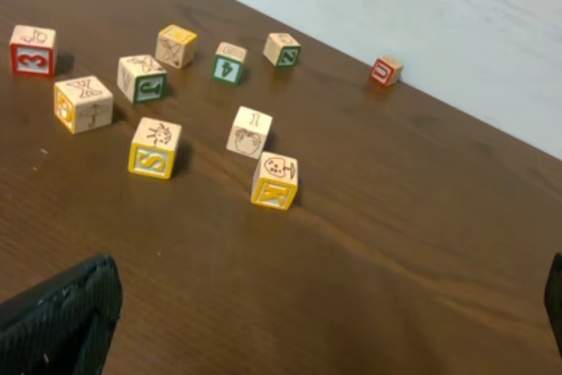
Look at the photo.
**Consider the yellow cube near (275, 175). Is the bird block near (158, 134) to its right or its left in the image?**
left

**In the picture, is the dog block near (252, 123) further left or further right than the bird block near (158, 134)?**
right

